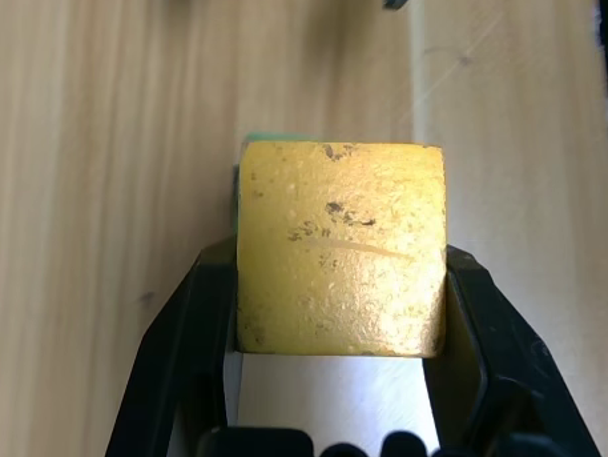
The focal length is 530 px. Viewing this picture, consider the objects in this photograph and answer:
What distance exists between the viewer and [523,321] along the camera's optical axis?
88 mm

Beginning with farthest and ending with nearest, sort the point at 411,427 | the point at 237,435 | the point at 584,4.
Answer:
the point at 584,4
the point at 411,427
the point at 237,435

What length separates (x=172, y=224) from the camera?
23.2cm

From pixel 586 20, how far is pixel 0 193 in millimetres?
286

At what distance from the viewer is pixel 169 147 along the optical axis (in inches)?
9.38

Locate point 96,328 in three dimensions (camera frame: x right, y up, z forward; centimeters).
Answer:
(-8.8, -4.3, 22.2)

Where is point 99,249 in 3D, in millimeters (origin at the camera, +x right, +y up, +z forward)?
(-89, -9, 228)

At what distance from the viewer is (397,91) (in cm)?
24.7

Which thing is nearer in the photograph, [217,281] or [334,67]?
[217,281]

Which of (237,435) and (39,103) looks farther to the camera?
(39,103)

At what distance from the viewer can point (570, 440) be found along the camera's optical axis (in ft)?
0.22

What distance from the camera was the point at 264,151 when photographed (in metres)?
0.10

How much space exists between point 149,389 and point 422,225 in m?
0.06

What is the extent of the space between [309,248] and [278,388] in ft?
0.45

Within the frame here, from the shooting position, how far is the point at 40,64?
244 millimetres

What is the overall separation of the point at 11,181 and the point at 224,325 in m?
0.19

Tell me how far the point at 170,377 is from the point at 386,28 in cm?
22.0

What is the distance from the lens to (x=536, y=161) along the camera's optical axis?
9.49 inches

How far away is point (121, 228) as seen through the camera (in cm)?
23.0

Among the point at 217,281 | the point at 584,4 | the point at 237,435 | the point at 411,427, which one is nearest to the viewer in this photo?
the point at 237,435

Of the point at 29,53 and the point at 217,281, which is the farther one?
the point at 29,53

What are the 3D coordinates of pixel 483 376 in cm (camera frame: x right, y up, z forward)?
(2.7, -2.2, 7.9)
